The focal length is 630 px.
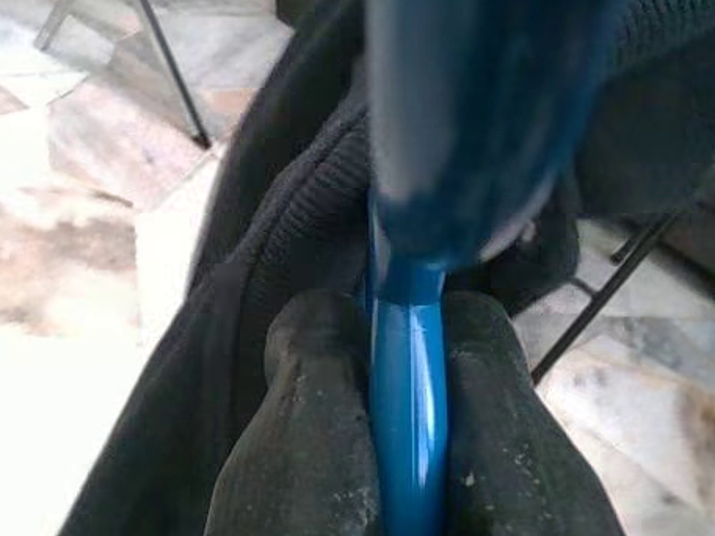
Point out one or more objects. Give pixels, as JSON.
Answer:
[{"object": "blue hanger", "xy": [411, 412]}]

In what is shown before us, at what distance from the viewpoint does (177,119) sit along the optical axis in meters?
1.187

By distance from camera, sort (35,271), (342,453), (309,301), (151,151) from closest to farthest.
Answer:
(342,453) → (309,301) → (35,271) → (151,151)

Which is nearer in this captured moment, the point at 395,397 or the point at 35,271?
the point at 395,397

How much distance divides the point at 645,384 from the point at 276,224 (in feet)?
3.819

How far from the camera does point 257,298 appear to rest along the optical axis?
0.339 ft

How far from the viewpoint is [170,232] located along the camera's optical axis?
3.320 feet

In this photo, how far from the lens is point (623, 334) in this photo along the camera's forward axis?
3.876 ft

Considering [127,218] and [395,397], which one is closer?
[395,397]

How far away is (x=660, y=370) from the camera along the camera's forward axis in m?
1.149

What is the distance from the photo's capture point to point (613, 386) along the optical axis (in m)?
1.092

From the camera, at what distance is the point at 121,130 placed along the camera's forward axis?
1.128 m

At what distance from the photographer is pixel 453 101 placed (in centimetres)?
6.5

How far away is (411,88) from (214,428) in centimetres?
7.3

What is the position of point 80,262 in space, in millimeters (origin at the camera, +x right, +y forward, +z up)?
(-415, 929, 7)

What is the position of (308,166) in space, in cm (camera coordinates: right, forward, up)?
(-0.8, 9.6, 1.5)

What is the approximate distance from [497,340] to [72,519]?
0.318 feet

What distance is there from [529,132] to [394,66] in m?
0.016
